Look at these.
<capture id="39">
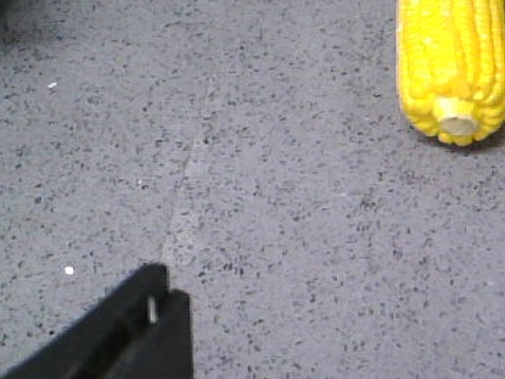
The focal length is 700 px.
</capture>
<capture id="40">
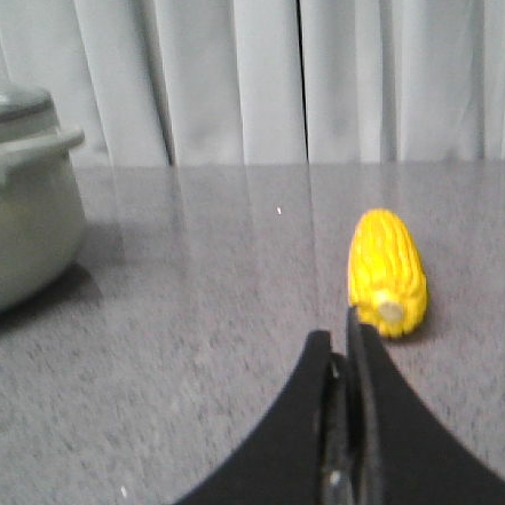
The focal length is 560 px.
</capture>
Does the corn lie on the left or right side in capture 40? right
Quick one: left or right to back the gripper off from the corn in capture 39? left
